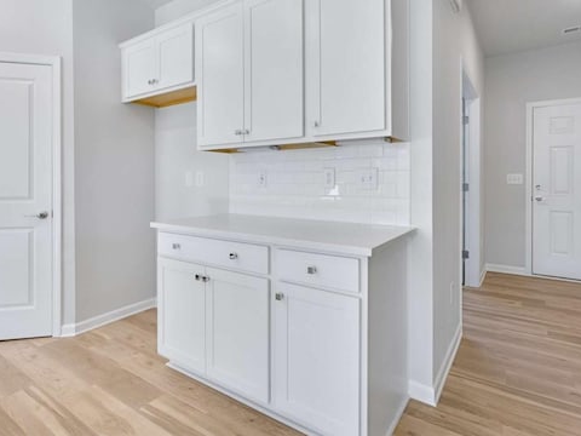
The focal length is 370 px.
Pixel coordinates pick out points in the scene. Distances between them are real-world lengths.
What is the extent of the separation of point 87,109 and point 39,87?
335 millimetres

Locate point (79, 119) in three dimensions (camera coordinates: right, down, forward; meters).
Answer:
(-1.66, -0.78, 2.95)

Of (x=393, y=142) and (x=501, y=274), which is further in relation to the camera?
(x=501, y=274)

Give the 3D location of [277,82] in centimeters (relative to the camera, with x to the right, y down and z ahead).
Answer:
(-7, -78, 211)

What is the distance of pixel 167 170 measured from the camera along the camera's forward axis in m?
3.47

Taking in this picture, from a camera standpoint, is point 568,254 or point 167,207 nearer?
point 167,207

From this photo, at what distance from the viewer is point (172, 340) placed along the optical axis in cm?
229

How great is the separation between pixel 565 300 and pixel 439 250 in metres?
2.54

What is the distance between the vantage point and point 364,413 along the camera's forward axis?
148 centimetres

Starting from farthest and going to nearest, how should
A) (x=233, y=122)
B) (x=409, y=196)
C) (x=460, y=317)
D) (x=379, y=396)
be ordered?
(x=460, y=317) → (x=233, y=122) → (x=409, y=196) → (x=379, y=396)

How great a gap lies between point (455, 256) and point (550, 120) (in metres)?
3.03

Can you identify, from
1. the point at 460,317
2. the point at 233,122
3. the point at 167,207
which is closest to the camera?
the point at 233,122

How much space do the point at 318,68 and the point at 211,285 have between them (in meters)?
1.31

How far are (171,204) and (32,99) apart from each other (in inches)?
50.8

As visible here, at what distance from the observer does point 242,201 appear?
2785 millimetres

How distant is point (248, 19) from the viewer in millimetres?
2229

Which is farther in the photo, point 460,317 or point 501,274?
point 501,274

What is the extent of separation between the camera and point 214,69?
2440 mm

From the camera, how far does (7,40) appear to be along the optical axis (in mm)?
2779

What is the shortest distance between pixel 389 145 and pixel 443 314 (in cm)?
106

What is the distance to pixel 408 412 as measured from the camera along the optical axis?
1.86 metres

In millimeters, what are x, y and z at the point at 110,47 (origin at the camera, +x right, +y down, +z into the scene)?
(-1523, -1448, 3177)

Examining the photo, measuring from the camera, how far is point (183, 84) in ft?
8.80
